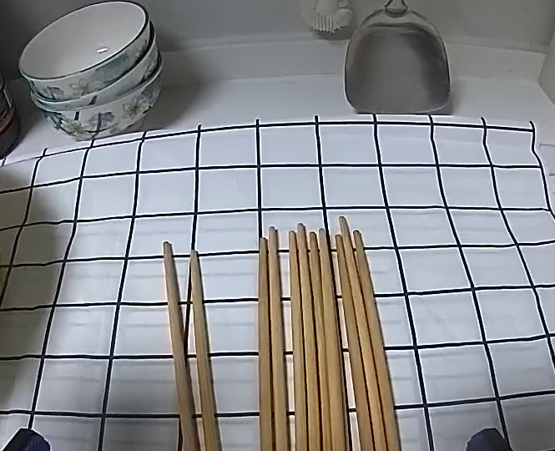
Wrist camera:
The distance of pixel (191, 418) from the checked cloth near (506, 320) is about 21 cm.
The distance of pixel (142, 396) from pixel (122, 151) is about 21 cm.
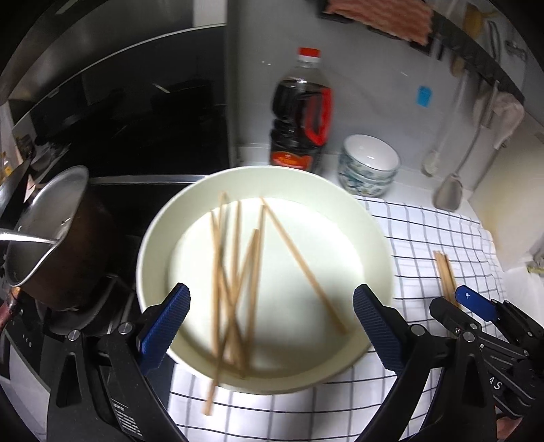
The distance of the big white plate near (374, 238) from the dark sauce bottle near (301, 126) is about 20 cm.
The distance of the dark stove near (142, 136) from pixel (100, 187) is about 21 cm.
